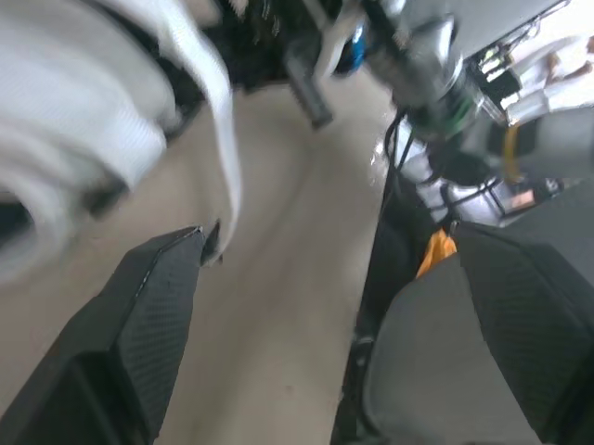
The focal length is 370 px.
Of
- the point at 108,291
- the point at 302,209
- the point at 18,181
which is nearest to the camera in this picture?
the point at 108,291

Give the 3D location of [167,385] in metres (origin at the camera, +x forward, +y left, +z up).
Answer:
(0.074, 0.027, -0.033)

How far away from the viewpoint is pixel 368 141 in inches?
15.29

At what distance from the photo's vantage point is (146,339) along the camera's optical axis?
6.5 centimetres

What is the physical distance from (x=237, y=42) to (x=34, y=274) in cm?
14.4

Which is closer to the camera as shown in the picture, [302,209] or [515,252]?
[515,252]

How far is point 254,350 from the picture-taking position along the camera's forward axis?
18.9 cm

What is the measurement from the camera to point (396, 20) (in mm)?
177

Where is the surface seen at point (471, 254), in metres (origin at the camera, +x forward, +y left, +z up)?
(0.094, -0.045, -0.008)

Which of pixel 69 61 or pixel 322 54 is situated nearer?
pixel 69 61

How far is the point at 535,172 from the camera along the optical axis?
1.116 feet

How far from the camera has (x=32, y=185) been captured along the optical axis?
0.092 meters

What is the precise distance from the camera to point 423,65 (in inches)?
10.27

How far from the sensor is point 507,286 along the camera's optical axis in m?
0.077

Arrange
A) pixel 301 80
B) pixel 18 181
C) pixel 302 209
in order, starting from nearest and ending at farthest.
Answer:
1. pixel 18 181
2. pixel 301 80
3. pixel 302 209

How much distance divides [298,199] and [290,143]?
5.1 centimetres

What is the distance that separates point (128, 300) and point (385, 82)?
27.8 centimetres

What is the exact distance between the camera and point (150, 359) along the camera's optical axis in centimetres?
6.7

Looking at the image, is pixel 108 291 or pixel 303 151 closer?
pixel 108 291

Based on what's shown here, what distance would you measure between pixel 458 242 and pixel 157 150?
96 mm

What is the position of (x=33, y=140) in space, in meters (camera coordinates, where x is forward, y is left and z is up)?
(0.091, 0.066, 0.020)

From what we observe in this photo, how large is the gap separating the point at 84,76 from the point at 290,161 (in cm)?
18.0

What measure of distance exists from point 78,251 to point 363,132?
310mm
